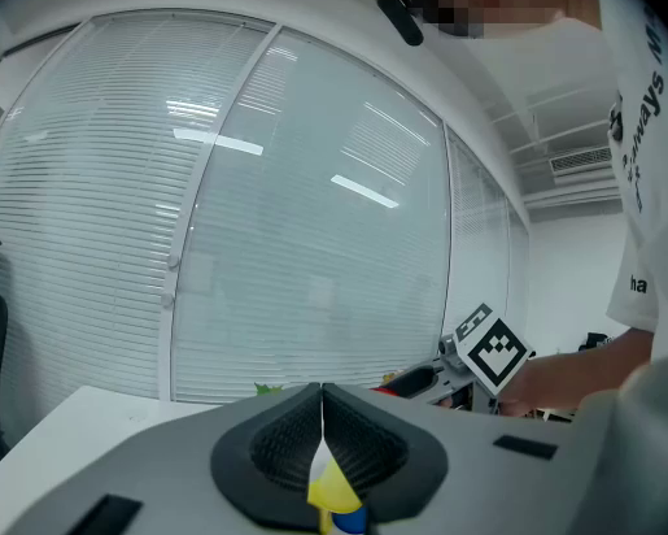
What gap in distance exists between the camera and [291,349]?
539 mm

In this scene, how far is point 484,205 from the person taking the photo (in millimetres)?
1218

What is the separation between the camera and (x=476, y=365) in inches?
6.38

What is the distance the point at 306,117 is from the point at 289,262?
0.529m

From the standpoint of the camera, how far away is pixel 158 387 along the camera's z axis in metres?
0.333

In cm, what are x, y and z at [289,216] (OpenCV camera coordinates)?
(-12.8, -15.3, 56.5)

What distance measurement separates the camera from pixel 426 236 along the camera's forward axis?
840 mm

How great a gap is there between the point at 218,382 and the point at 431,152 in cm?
135.1

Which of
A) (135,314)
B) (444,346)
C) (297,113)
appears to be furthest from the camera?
(297,113)

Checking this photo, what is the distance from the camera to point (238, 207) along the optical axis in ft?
1.626

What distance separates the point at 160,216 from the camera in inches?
15.40

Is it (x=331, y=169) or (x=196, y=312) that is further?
(x=331, y=169)

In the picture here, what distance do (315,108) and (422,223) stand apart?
63.3 cm

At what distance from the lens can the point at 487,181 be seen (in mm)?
1317

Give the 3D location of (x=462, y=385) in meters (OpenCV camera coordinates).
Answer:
(0.143, 0.123, 0.172)

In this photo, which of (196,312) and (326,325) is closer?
(196,312)

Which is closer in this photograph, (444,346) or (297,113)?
(444,346)

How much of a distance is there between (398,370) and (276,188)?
812 mm

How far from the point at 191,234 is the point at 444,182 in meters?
1.151

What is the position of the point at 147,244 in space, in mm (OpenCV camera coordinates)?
(-467, -70, 372)

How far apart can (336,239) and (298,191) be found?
0.191 m

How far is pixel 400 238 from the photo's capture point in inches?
30.02

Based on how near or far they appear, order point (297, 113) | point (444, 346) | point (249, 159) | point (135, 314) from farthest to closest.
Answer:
point (297, 113) > point (249, 159) > point (135, 314) > point (444, 346)
